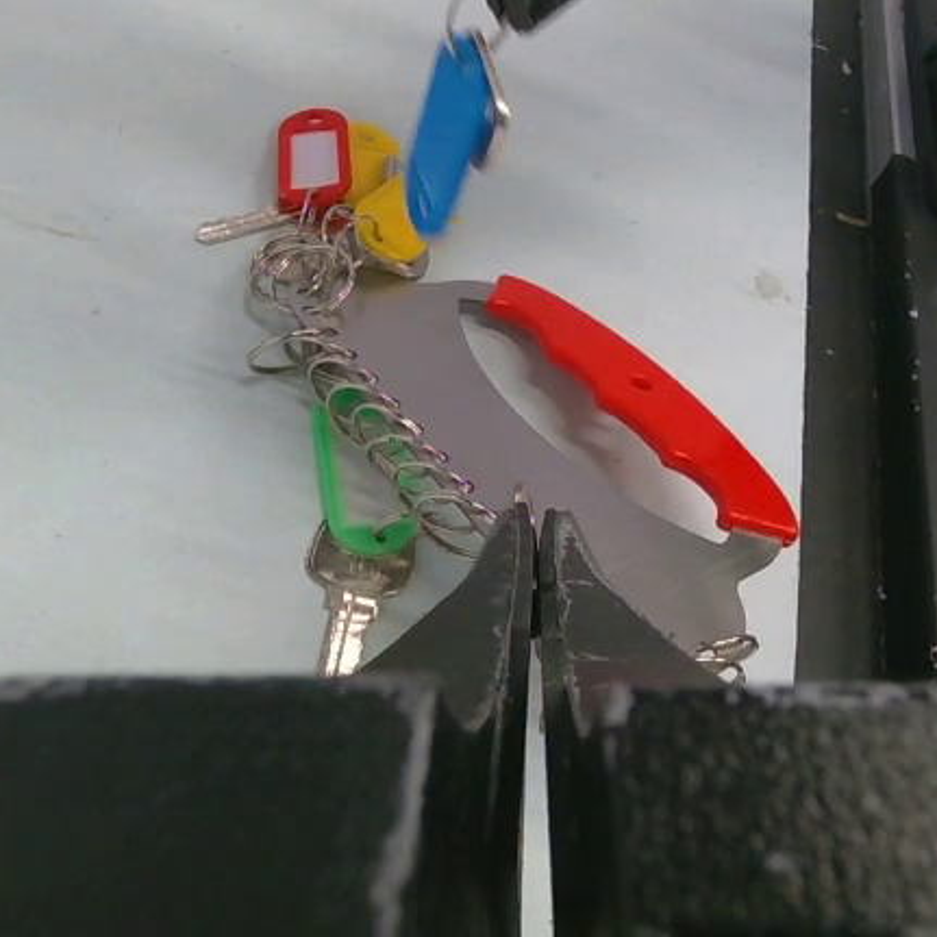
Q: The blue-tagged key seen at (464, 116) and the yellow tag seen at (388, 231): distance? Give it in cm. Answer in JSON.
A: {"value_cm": 8.5}
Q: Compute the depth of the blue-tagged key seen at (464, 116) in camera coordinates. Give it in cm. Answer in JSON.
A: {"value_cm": 16.8}
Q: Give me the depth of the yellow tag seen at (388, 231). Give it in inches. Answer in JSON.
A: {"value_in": 9.7}
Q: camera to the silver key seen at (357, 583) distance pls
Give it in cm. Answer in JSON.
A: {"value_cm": 19.9}
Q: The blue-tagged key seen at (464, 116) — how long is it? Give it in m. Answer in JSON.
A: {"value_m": 0.043}
